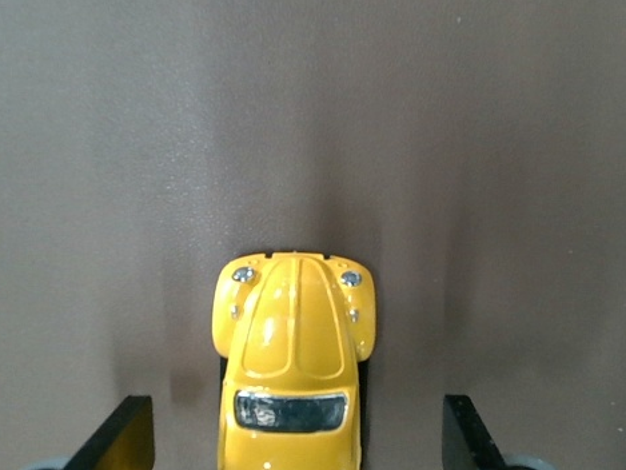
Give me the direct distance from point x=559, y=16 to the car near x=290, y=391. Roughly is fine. ~135 mm
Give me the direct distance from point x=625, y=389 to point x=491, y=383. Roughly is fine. ~45 mm
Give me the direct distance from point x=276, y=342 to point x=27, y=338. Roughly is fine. ~83 mm
